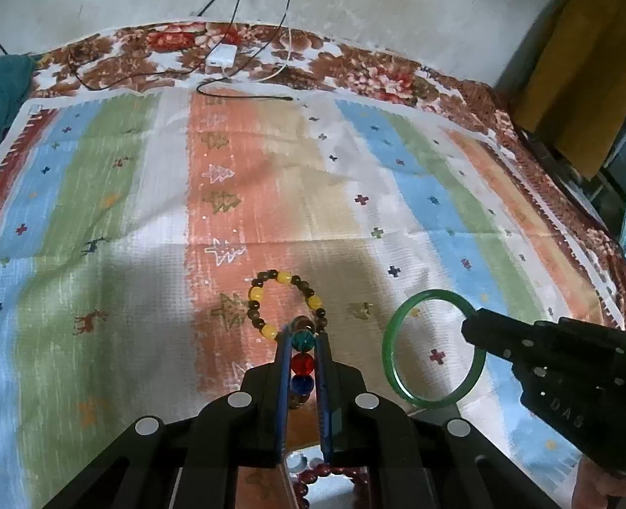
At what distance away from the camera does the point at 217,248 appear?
301 millimetres

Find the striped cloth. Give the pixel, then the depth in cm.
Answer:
(112, 291), 23.5 cm

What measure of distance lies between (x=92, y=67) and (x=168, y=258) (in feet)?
2.089

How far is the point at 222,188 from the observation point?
35.5cm

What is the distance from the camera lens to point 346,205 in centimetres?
39.6

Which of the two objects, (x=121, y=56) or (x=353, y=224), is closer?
(x=353, y=224)

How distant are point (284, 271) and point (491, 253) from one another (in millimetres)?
364

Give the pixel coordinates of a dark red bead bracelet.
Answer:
[332,499]

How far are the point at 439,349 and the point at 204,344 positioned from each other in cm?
24.1

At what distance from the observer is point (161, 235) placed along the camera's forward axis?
28.4cm

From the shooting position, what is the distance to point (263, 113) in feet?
1.629

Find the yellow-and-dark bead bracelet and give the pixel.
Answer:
(285, 303)

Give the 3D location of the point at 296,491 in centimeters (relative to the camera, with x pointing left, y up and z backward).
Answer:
(1.1, -18.4, -17.8)

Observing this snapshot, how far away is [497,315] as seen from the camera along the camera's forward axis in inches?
6.44

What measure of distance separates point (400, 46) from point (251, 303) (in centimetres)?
107.5

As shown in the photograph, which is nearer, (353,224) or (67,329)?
(67,329)

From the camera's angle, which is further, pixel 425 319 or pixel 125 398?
pixel 425 319

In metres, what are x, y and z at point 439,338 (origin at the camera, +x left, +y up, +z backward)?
(-0.143, -0.092, -0.305)

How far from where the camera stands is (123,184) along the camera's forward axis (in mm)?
317

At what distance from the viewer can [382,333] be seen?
295 millimetres
